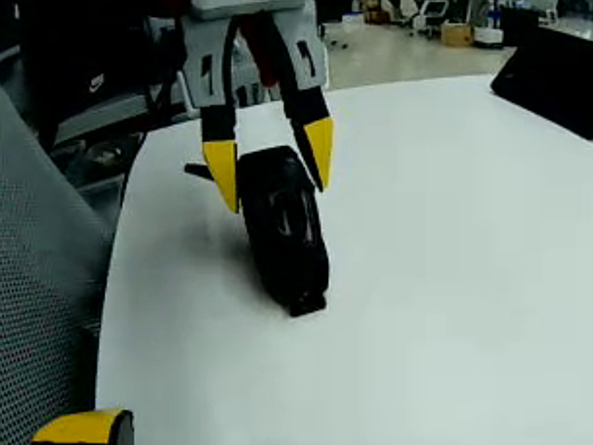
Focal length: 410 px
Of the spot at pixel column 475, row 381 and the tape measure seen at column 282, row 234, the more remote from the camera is the tape measure seen at column 282, row 234.
